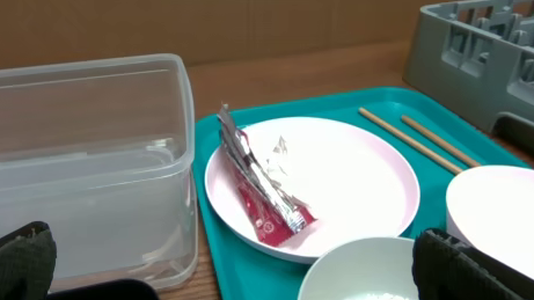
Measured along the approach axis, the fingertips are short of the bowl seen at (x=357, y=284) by 3.9 in.
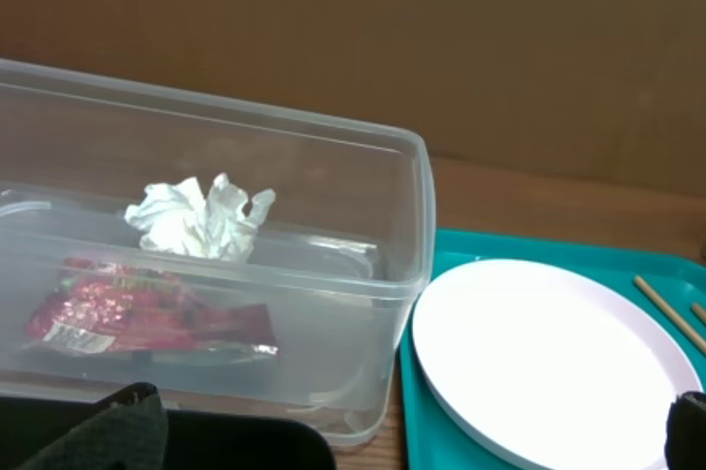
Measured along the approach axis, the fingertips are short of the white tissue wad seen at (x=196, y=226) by 8.8 in.
